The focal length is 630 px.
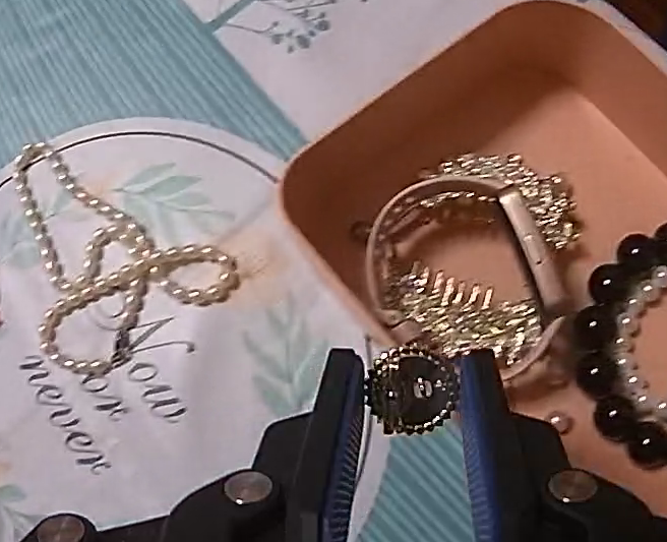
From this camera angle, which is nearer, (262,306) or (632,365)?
(632,365)

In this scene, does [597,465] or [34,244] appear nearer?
[597,465]

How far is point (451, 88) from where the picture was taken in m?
0.205

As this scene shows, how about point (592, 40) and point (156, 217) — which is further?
point (156, 217)

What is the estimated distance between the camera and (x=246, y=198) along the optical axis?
0.757ft

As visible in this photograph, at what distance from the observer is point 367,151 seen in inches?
7.88

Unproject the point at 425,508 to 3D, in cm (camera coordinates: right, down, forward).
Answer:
(2.9, 8.0, 19.8)

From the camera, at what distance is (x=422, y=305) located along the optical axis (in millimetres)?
204

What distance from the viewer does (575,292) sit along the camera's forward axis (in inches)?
8.17

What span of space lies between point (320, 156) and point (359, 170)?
0.021m

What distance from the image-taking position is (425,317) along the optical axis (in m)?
0.202

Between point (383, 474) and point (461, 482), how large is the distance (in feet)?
0.085

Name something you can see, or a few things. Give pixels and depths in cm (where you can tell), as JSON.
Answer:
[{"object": "pink tray", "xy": [537, 15], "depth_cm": 19.6}, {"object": "round dark brooch", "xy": [414, 390], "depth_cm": 12.9}, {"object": "pearl necklace", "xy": [115, 259]}]

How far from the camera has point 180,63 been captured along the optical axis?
24.9 centimetres

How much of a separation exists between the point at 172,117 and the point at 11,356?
4.58 inches

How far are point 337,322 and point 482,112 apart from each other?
0.094m

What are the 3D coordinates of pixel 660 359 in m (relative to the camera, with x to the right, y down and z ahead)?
(0.114, 0.034, 0.198)

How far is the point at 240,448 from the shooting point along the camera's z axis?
0.208 m
